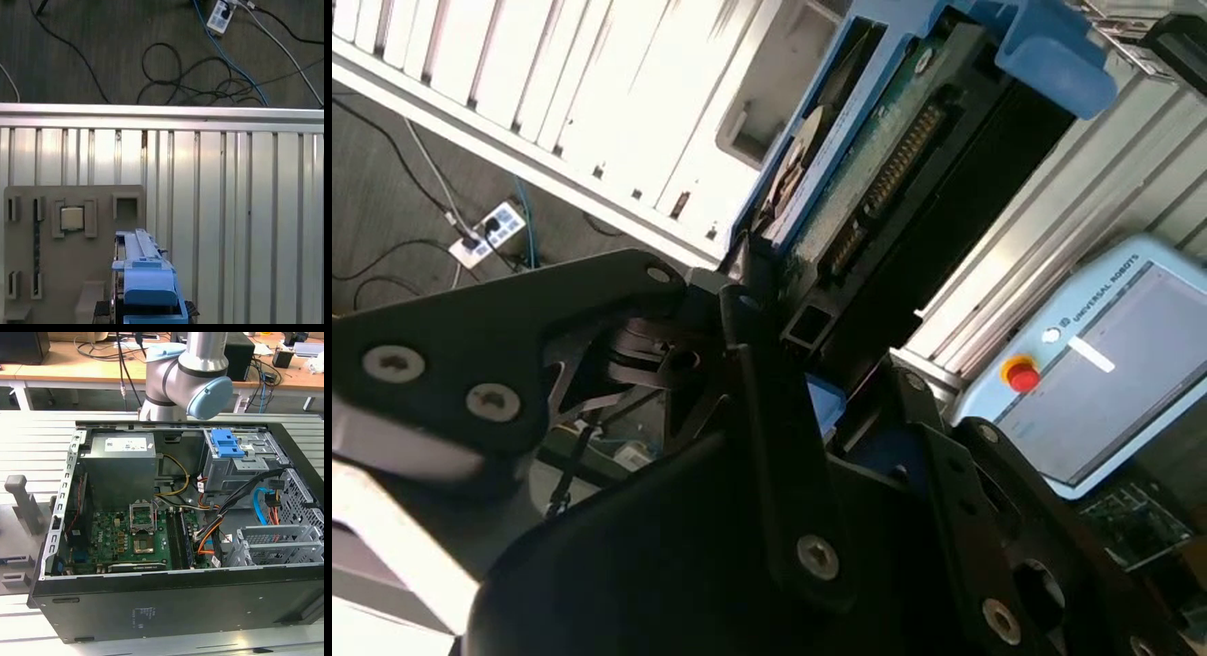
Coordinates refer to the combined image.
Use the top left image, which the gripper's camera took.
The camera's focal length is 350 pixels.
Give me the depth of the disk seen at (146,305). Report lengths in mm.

121 mm, roughly.

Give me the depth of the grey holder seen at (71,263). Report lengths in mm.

491 mm, roughly.

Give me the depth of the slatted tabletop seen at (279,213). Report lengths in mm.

550 mm, roughly.

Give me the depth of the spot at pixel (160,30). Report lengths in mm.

1419 mm, roughly.

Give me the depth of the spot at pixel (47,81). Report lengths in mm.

1347 mm, roughly.

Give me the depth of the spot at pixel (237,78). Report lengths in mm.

1451 mm, roughly.

